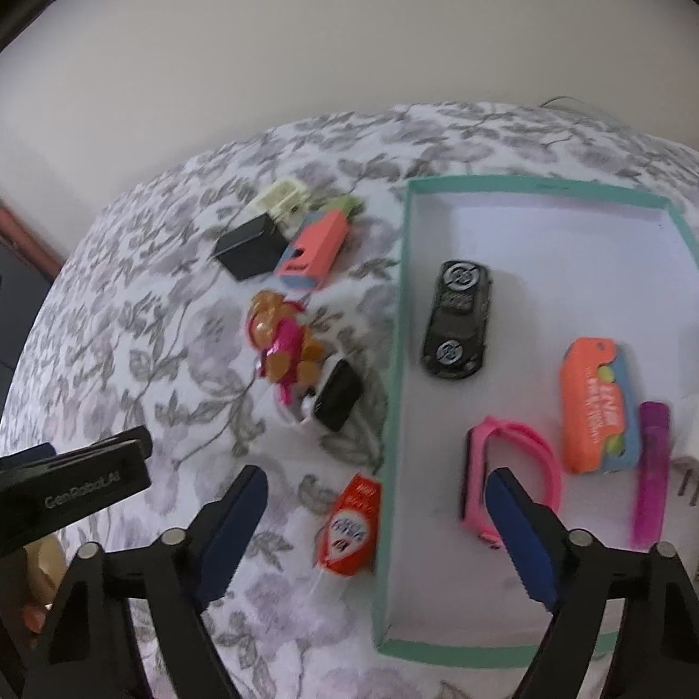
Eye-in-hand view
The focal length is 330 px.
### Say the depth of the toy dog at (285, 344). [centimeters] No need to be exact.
17 cm.

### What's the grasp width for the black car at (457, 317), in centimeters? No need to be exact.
3 cm.

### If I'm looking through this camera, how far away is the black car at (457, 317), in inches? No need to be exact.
7 in.

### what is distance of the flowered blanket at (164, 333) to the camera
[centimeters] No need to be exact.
26 cm.

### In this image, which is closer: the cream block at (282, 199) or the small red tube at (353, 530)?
The small red tube.

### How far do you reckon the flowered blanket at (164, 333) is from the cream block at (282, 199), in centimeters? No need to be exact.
17 cm.

